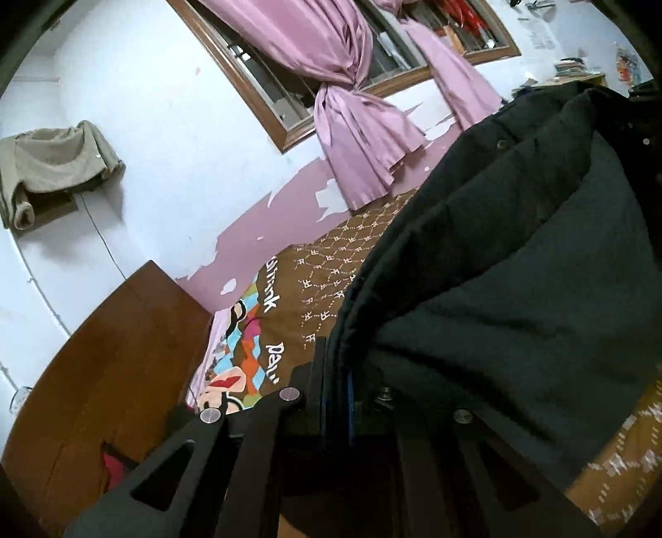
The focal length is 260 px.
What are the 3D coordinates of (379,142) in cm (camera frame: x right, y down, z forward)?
(20.1, -59.0, 96.1)

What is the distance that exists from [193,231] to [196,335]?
0.51 m

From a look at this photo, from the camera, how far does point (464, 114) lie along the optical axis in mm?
946

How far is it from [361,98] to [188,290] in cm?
130.1

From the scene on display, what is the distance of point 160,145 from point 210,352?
1018 millimetres

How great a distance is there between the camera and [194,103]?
2.760 feet

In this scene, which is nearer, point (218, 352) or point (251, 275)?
point (218, 352)

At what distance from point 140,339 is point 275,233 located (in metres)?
0.78

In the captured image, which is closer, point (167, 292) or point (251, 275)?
point (167, 292)

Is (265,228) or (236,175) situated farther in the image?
(265,228)

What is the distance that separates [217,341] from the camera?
101.9 centimetres

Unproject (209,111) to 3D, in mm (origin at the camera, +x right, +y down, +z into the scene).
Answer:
(-563, -771, 877)

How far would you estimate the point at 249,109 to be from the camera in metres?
0.91

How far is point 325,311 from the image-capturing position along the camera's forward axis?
61.1 centimetres

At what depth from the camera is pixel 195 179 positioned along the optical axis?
100.8 cm

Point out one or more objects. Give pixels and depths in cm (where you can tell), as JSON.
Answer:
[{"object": "large black padded jacket", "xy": [517, 269]}, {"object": "brown patterned cartoon blanket", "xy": [315, 273], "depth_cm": 83.7}, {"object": "wooden headboard", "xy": [104, 356]}]

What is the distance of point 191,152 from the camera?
949mm

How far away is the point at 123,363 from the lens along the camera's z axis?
24.32 inches
